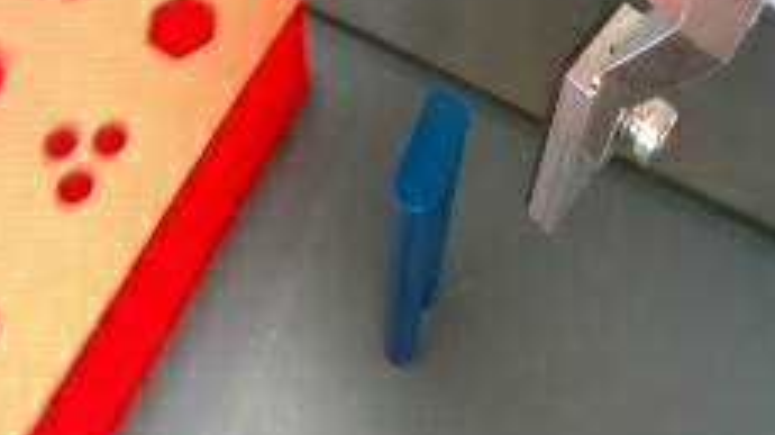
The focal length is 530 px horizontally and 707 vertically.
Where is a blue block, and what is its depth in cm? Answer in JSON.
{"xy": [426, 173], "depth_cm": 16.4}
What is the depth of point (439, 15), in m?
0.305
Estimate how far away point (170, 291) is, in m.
0.229
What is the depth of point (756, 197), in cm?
27.3
